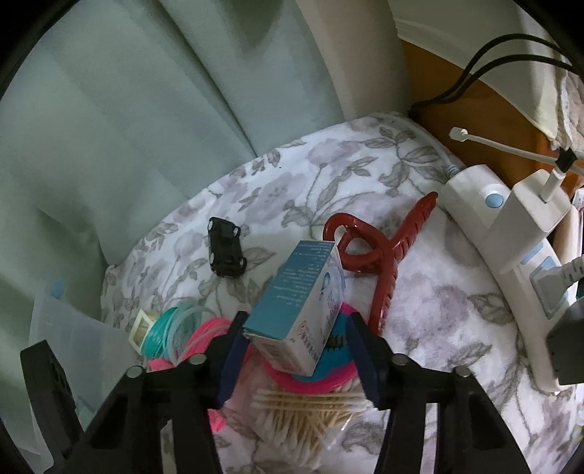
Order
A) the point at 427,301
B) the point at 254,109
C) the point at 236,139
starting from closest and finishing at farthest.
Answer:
the point at 427,301, the point at 254,109, the point at 236,139

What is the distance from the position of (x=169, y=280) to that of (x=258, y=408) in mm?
214

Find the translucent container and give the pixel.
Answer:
(65, 328)

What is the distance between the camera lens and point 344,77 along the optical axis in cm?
19.7

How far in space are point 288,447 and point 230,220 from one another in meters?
0.23

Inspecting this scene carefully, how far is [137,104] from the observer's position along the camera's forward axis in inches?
5.67

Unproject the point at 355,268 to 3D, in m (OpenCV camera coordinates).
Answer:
(0.037, 0.007, 0.135)

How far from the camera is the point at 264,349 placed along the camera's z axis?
0.10m

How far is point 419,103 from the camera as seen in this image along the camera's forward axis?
0.16 meters

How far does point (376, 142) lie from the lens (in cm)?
20.8

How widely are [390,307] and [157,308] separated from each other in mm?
275

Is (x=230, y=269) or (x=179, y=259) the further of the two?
(x=179, y=259)

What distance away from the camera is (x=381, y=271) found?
0.410 ft

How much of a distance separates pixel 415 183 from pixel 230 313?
0.658 feet

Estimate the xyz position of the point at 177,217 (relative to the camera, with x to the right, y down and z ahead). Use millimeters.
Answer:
(-182, -60, 309)

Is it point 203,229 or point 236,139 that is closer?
point 236,139

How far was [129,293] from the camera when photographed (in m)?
0.31

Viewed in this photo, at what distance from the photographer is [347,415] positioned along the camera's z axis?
0.11 meters

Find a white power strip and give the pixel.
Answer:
(511, 255)
